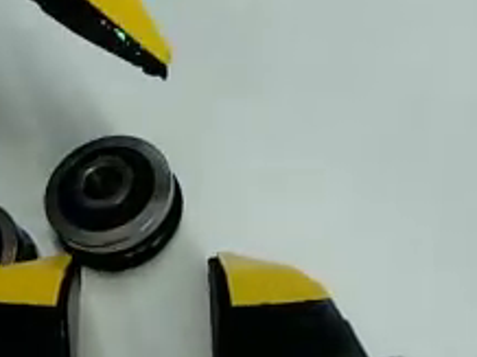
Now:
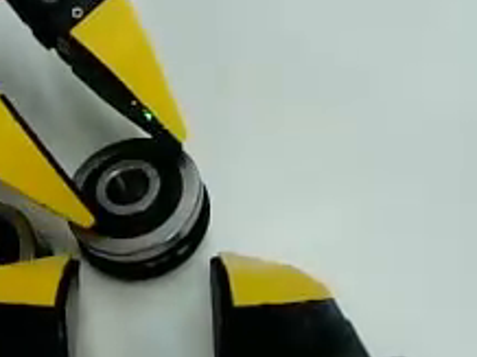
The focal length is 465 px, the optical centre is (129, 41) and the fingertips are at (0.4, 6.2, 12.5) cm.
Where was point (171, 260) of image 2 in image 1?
[148, 250]
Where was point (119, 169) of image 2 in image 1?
[94, 166]
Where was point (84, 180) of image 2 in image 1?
[61, 177]
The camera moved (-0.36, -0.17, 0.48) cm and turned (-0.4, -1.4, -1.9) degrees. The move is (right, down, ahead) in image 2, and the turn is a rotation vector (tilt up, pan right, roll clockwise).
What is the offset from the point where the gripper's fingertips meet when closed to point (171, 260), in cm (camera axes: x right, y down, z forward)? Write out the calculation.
In image 1: (148, 250)
Lens distortion: too large to triangulate
Depth by eye ≈ 11.9 cm
Right of the camera ≈ 1.2 cm
Down from the camera ≈ 6.1 cm
From the fingertips = (right, down, depth) - fingertips = (1.2, 6.1, 11.9) - (0.4, 6.2, 12.5) = (0.8, -0.1, -0.6) cm
Would the fingertips close on that exact spot? yes
